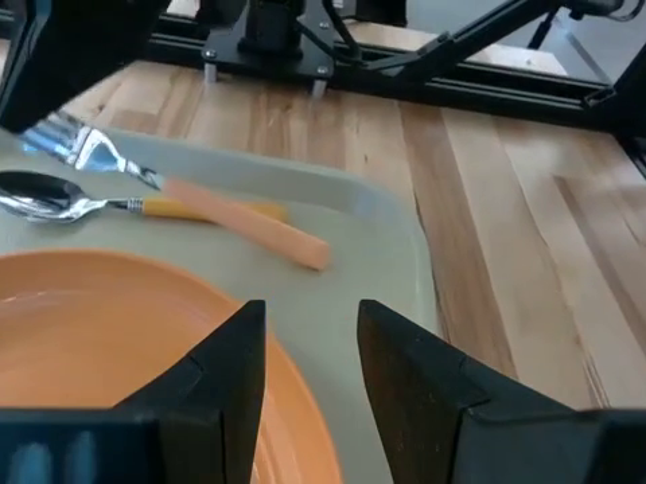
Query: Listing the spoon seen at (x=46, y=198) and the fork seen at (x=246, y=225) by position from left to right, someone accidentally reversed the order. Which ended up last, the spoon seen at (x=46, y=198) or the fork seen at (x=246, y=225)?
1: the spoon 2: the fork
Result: 1: the spoon
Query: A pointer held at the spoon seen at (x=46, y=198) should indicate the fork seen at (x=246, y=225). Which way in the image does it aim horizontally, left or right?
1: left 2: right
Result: 2: right
